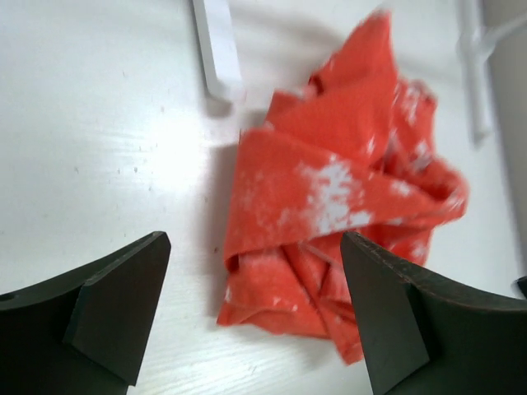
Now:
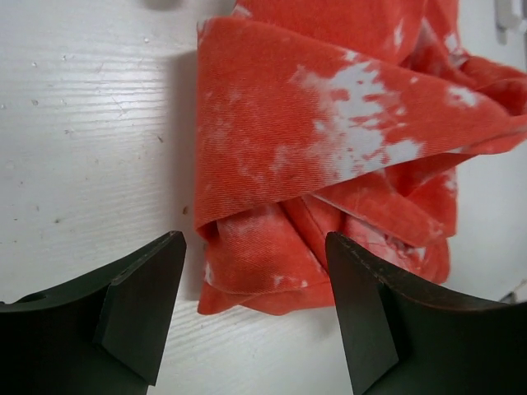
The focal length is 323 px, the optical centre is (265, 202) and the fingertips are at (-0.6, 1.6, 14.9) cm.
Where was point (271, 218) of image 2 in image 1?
[275, 258]
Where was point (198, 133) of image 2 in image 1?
[233, 198]
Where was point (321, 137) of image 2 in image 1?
[311, 206]
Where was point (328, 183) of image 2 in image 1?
[313, 235]
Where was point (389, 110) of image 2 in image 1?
[354, 193]
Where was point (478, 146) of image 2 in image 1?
[413, 220]
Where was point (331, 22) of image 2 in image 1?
[324, 136]
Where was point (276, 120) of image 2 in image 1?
[283, 193]
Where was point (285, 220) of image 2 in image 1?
[285, 261]
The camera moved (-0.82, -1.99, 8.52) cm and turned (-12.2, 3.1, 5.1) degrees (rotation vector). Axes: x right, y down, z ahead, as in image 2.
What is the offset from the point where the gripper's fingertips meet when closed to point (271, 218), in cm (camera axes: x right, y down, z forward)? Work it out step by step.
Same point in image 1: (275, 258)
Lens distortion: small
With the camera's turn undone = (275, 258) rotated by (12.2, -3.1, -5.1) degrees = (259, 188)
Shift in y = 188 - 218 = -30 px
Pixels from centre = 188 - 202 = -14 px
Depth = (focal length * move down - pixels from centre * move ahead) / shift = (323 * (-1.99) - (-14) * 8.52) / (-30) = (-642.77 - (-119.28)) / (-30) = -523.49 / (-30) = 17.4 cm
Right of the camera = (x - centre x) * depth / focal length = (271 - 265) * 17.4 / 323 = 0.3 cm
Down from the camera = (y - centre y) * depth / focal length = (218 - 202) * 17.4 / 323 = 0.9 cm
Offset = (right, down, depth) - fingertips = (0.3, 0.9, 17.4) - (-0.6, 1.6, 14.9) = (0.9, -0.7, 2.5) cm
Would closing now pinch that exact spot? no
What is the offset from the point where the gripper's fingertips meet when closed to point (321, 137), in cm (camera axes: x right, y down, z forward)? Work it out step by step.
Same point in image 1: (311, 206)
Lens distortion: small
With the camera's turn undone = (311, 206) rotated by (12.2, -3.1, -5.1) degrees = (291, 133)
Shift in x = 291 - 321 = -30 px
Pixels from centre = 291 - 265 = 26 px
Depth = (focal length * move right - pixels from centre * move ahead) / shift = (323 * (-0.82) - 26 * 8.52) / (-30) = (-264.86 - 221.52) / (-30) = -486.38 / (-30) = 16.2 cm
Right of the camera = (x - centre x) * depth / focal length = (321 - 265) * 16.2 / 323 = 2.8 cm
Down from the camera = (y - centre y) * depth / focal length = (137 - 202) * 16.2 / 323 = -3.3 cm
Offset = (right, down, depth) - fingertips = (2.8, -3.3, 16.2) - (-0.6, 1.6, 14.9) = (3.4, -4.9, 1.3) cm
Would closing now pinch that exact spot? no
